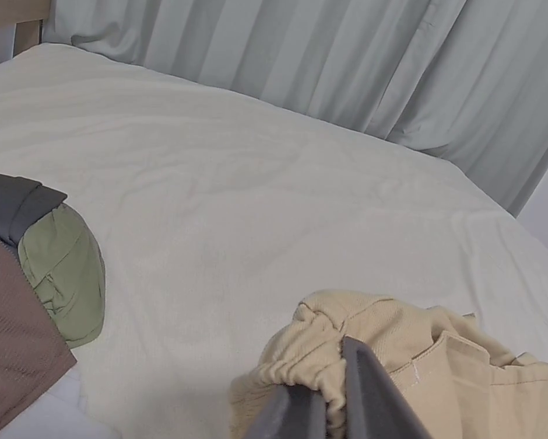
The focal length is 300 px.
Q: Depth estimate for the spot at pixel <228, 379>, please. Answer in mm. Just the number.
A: 278
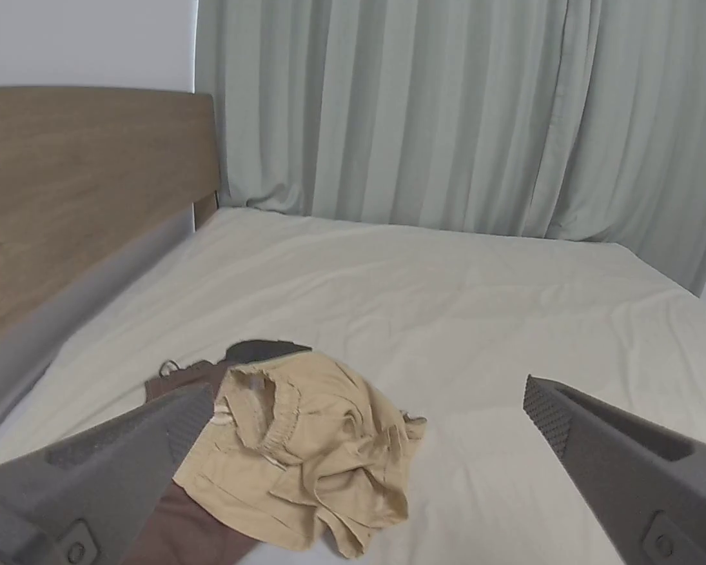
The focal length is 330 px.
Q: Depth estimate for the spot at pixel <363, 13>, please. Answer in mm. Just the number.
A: 1017
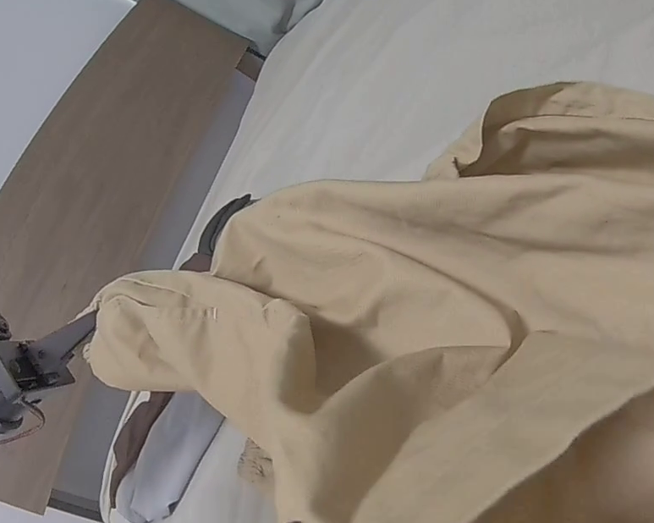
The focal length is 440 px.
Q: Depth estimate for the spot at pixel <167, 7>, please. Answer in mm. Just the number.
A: 1287
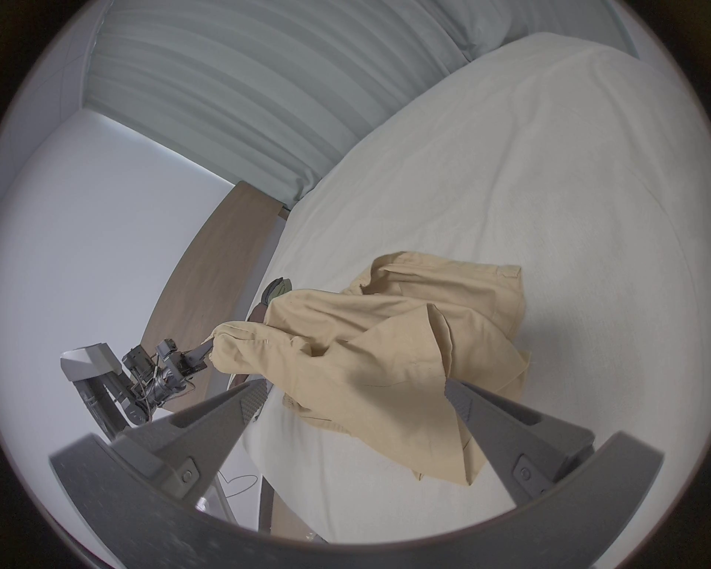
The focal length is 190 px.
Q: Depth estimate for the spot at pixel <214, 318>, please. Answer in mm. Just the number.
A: 873
